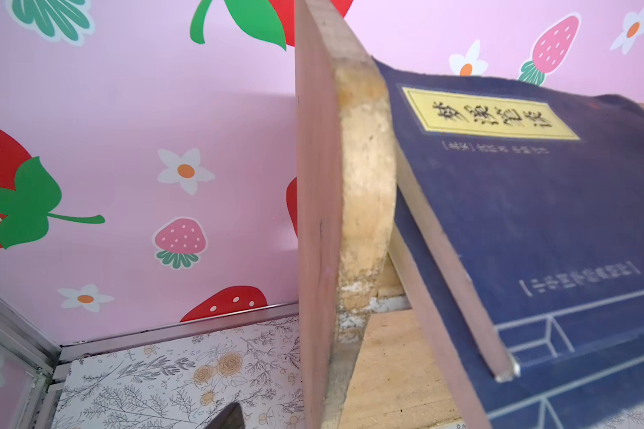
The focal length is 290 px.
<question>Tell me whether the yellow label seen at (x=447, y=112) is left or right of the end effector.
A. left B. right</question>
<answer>B</answer>
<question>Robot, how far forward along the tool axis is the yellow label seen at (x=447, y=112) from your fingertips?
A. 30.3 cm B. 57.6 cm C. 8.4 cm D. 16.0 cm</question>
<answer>C</answer>
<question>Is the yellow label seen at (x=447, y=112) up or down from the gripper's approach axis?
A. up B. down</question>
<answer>A</answer>
